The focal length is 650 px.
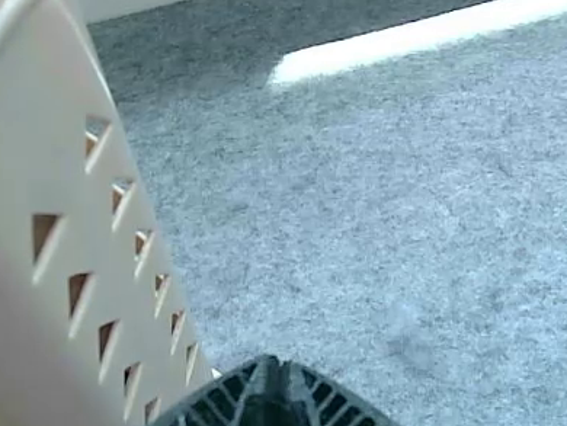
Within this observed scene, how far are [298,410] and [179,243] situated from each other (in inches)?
6.94

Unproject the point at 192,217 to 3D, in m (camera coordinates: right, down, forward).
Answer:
(-0.040, 0.002, 0.293)

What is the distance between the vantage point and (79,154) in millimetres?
123

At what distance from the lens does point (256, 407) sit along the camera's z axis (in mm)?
115

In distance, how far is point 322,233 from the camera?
0.903 ft

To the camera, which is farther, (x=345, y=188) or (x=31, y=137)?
(x=345, y=188)

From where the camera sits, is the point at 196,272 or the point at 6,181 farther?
the point at 196,272

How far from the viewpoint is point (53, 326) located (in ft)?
0.378

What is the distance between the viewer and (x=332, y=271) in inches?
10.22

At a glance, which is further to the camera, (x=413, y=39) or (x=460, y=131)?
(x=413, y=39)

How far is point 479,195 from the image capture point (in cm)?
27.9

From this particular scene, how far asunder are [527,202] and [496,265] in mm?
38

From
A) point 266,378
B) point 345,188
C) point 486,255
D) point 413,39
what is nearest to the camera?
point 266,378

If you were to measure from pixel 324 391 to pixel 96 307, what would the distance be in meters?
0.048

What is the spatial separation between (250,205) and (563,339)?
0.141m

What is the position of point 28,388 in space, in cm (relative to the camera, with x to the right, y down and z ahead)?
(-4.5, 3.1, 11.7)

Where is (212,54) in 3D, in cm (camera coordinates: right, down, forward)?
(-4.0, -9.1, 38.8)

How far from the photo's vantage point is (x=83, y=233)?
125 millimetres

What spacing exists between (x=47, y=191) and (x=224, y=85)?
260 mm

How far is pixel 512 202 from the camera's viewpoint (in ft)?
0.894

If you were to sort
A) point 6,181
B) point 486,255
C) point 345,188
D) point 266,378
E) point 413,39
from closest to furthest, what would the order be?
point 6,181 → point 266,378 → point 486,255 → point 345,188 → point 413,39

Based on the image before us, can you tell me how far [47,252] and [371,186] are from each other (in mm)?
196

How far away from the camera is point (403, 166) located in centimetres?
29.8
